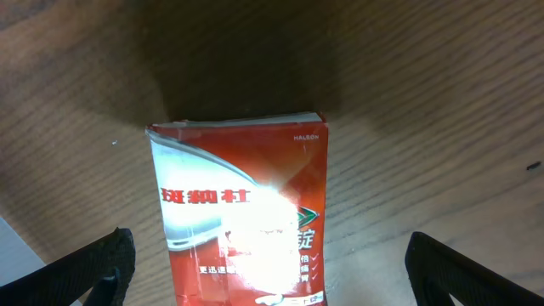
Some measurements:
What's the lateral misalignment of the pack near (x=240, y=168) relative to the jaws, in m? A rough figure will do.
left: 0.01 m
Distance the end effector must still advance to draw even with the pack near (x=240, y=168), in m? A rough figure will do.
about 0.02 m
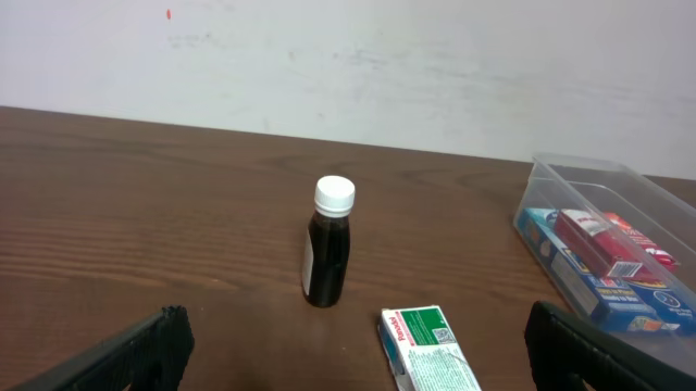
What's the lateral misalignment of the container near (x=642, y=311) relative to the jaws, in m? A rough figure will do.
right: 0.26 m
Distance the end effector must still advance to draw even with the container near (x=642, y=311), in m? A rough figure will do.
about 0.17 m
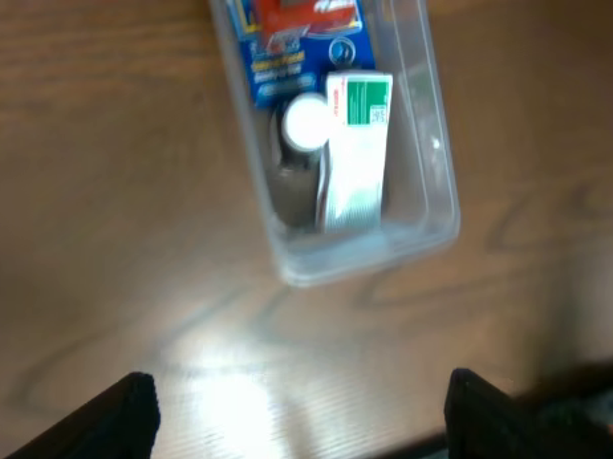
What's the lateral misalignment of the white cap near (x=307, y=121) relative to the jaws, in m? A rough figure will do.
right: 0.01 m
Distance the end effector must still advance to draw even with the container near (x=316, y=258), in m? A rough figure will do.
about 0.20 m
